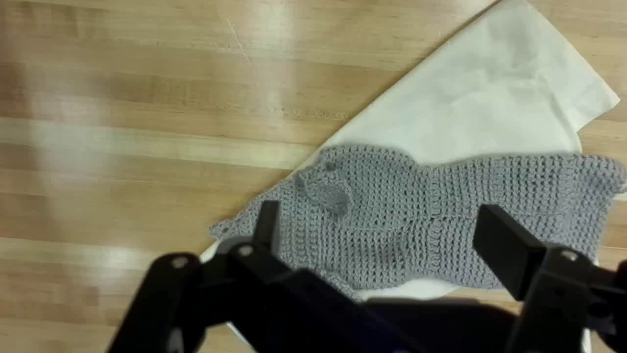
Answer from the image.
**Camera-to-cloth at (421, 196) range (centimeters)?**
35.1

**Camera-to-bag at (470, 117) range (centimeters)?**
33.9

**Camera-to-spot at (79, 315) range (centimeters)?**
41.5

